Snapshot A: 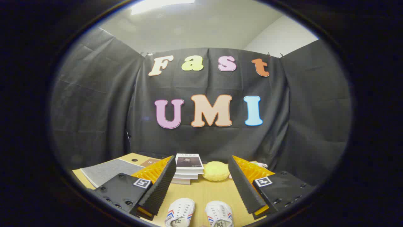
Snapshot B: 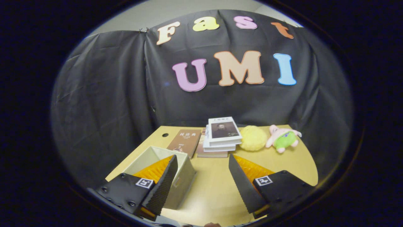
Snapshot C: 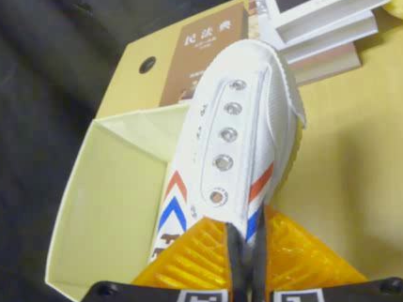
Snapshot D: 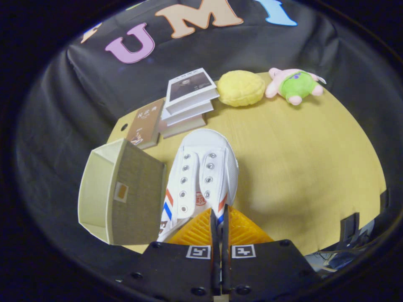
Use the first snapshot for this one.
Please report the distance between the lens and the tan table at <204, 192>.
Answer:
0.380 metres
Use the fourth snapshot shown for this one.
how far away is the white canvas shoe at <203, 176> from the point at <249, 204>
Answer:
0.190 metres
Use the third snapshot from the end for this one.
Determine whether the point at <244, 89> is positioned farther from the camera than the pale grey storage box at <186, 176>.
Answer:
Yes
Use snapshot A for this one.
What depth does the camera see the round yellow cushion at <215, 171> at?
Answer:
0.496 metres
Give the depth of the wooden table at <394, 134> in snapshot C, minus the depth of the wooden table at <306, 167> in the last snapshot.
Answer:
0.069 metres
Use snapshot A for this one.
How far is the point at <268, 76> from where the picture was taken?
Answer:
0.881 metres
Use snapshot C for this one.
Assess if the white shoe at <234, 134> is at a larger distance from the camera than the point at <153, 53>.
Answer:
No
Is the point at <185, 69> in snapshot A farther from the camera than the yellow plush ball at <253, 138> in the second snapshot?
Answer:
Yes
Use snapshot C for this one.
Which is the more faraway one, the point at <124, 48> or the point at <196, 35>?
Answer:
The point at <124, 48>
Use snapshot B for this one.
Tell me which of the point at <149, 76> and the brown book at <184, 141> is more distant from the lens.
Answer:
The point at <149, 76>
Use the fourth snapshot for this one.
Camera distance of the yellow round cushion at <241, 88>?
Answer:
0.368 metres
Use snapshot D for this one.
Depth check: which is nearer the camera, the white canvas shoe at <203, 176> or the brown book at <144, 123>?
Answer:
The white canvas shoe
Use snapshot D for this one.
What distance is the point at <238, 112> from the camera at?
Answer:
0.433 metres
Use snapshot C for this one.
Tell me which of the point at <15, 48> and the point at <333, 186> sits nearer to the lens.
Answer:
The point at <333, 186>
